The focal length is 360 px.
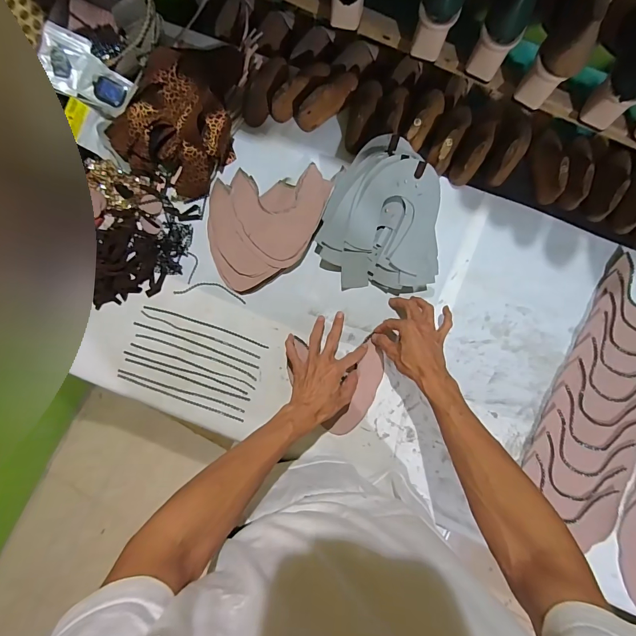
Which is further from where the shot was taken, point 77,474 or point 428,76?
point 77,474

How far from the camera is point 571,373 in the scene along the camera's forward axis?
619 mm

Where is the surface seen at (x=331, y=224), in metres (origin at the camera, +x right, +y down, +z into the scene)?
(0.024, -0.164, 0.622)

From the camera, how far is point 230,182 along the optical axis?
2.136 feet

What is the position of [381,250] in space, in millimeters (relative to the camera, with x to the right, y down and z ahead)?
(110, -116, 618)

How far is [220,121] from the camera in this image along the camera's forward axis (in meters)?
0.620

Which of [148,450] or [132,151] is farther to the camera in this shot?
[148,450]

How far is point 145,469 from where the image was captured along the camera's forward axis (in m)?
1.488

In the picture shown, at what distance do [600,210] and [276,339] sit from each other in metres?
0.615

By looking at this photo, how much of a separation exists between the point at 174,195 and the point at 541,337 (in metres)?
0.710

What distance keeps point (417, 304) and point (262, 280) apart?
27.2cm

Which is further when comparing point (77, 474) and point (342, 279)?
point (77, 474)

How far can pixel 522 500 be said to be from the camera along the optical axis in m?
0.370

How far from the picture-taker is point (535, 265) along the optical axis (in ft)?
2.097

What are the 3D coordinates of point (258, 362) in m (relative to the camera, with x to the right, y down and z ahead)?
(-0.106, 0.079, 0.641)

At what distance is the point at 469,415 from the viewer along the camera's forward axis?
46.0cm

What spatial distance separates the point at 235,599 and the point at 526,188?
2.375 ft

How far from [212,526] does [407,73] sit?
0.851 m

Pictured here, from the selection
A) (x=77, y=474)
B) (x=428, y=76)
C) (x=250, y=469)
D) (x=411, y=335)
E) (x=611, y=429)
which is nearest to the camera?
(x=250, y=469)

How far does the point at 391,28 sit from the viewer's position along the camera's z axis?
0.569 meters

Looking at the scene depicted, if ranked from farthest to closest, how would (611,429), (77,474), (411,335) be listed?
(77,474) → (611,429) → (411,335)

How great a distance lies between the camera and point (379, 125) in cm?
61.7

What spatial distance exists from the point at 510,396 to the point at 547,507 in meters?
0.281
